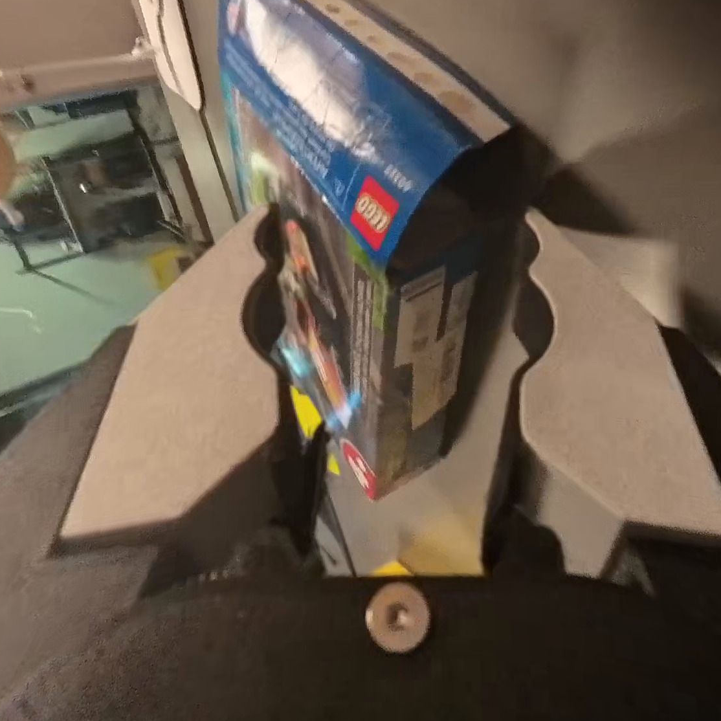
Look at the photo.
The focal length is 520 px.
**I'd like the distance from the camera to point (x=202, y=224). [cm] No need to be exact. Digits only.**
275

**Checking: how far is the box @ (x=321, y=125) from my camera right now, in cm? No need to be exact. Digits only.**
14

**In this photo, does point (x=358, y=717) lie less than 2 cm from the point the shot was taken from?**
No.

**Range to point (x=483, y=395), in cm? No need to be exact. Digits only.**
21

**Point (x=356, y=200) is less than 21 cm from camera, true?**
Yes.

**How far is point (x=421, y=197) from where the picture was taken, in cm? No need to be exact. Digits only.**
12

**Camera distance of point (x=185, y=422), in cm? No need to be exact. Digits only.**
8

**Does point (x=409, y=298) fall at a range of less than 8.4 cm from the camera?**
No.

